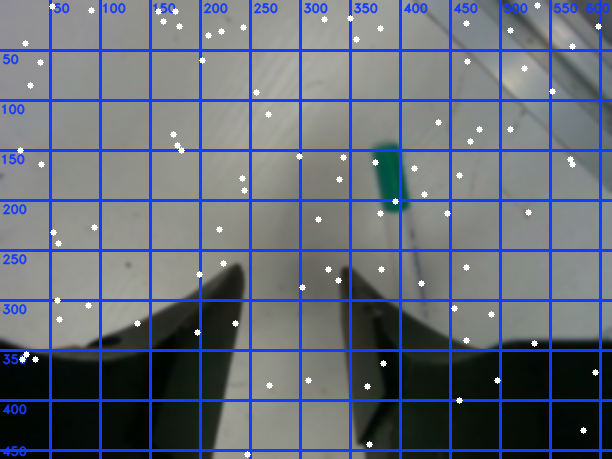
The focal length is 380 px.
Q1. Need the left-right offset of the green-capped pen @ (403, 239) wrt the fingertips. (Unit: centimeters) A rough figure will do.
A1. Estimate: 6 cm right.

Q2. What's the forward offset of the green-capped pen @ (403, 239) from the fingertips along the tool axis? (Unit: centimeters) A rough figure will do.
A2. Close to 4 cm.

